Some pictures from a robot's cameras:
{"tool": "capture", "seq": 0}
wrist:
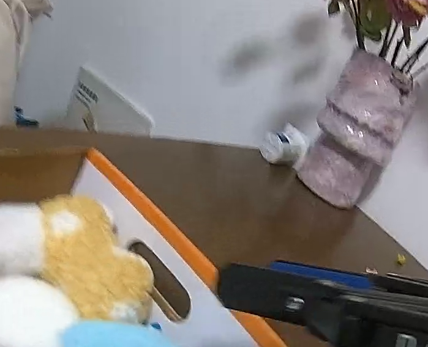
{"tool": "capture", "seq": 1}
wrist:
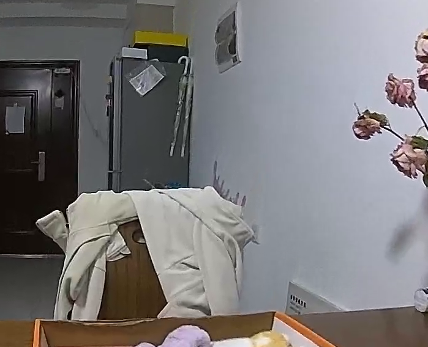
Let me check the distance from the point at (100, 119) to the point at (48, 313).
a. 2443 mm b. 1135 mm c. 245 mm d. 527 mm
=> a
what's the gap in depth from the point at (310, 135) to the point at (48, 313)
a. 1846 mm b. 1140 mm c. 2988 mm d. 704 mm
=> b
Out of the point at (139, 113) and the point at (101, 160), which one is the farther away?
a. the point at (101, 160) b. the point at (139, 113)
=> a
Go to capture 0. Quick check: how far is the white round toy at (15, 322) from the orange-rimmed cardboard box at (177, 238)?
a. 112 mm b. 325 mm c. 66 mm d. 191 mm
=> a
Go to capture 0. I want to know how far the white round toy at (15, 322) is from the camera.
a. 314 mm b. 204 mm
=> b
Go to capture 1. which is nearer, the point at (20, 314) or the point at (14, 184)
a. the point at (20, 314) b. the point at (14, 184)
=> a
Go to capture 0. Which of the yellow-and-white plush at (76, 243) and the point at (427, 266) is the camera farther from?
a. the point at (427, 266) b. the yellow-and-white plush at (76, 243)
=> a
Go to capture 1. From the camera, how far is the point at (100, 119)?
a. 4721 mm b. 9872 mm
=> a
